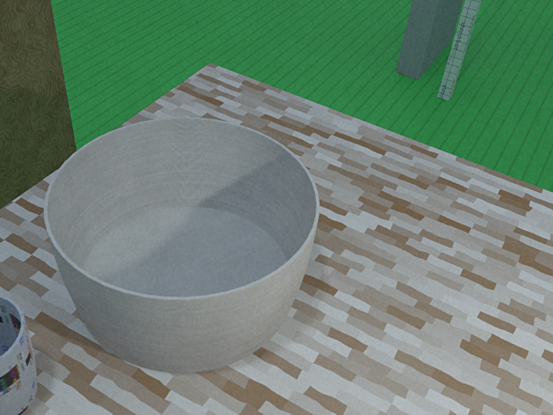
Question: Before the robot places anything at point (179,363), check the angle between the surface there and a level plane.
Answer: About 80°

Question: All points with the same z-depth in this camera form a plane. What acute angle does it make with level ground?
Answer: About 48°

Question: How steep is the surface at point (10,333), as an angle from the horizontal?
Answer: About 86°

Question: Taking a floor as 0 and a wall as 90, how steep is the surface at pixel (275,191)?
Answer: About 84°

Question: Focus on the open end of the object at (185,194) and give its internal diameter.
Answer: About 20.8 centimetres

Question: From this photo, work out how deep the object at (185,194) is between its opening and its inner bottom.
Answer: About 9.9 centimetres

